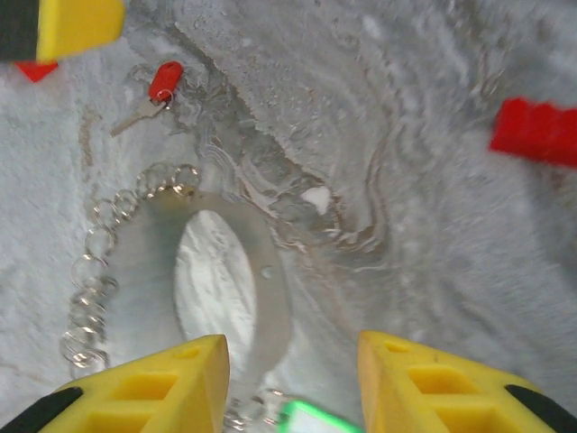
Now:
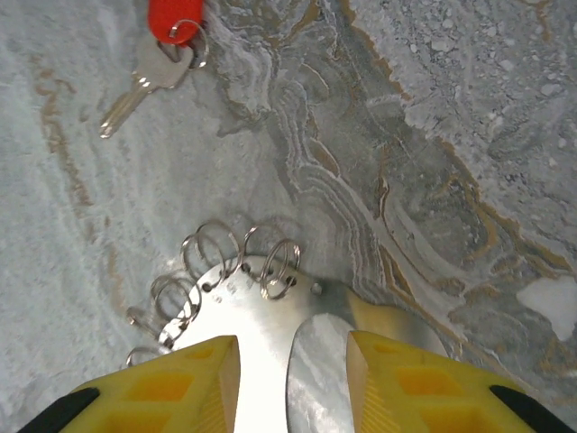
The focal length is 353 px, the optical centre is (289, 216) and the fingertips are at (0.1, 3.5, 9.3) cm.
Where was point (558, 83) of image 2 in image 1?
[317, 115]
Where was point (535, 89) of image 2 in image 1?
[309, 117]
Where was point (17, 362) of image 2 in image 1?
[7, 252]
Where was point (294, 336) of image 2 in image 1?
[187, 222]
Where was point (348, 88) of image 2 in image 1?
[232, 117]
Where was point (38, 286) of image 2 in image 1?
[43, 208]
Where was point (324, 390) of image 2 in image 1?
[199, 250]
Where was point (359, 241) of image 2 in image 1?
[228, 175]
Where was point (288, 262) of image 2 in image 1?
[191, 185]
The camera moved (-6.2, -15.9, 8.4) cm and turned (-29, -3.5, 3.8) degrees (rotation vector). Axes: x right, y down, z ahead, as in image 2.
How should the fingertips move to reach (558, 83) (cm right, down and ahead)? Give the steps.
In image 1: (317, 115)
Lens distortion: small
With the camera's turn undone = (317, 115) rotated by (29, 3.5, -3.8) degrees = (337, -142)
Shift in y = -142 − 83 = -225 px
Pixels from centre = -142 − 216 = -358 px
Depth = (focal length × move down − pixels from centre × move ahead) ÷ shift = (353 × (-15.9) − (-358) × 8.4) ÷ (-225) = (-5612.7 − (-3007.2)) ÷ (-225) = -2605.5 ÷ (-225) = 11.6 cm
Right of the camera = (x − centre x) × depth ÷ focal length = (558 − 289) × 11.6 ÷ 353 = 8.8 cm
Down from the camera = (y − centre y) × depth ÷ focal length = (83 − 216) × 11.6 ÷ 353 = -4.4 cm
Offset = (right, down, depth) − fingertips = (8.8, -4.4, 11.6) − (0.1, 3.5, 9.3) = (8.7, -7.9, 2.3) cm
Would the fingertips close on that exact spot? no
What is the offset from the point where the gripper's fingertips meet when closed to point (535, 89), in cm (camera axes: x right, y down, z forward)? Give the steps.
In image 1: (309, 117)
Lens distortion: small
With the camera's turn undone = (309, 117) rotated by (29, 3.5, -3.8) degrees = (326, -137)
Shift in y = -137 − 89 = -226 px
Pixels from centre = -137 − 216 = -353 px
Depth = (focal length × move down − pixels from centre × move ahead) ÷ shift = (353 × (-15.9) − (-353) × 8.4) ÷ (-226) = (-5612.7 − (-2965.2)) ÷ (-226) = -2647.5 ÷ (-226) = 11.7 cm
Right of the camera ≈ 8.3 cm
Down from the camera ≈ -4.3 cm
Offset = (right, down, depth) − fingertips = (8.3, -4.3, 11.7) − (0.1, 3.5, 9.3) = (8.2, -7.8, 2.4) cm
Would the fingertips close on that exact spot? no
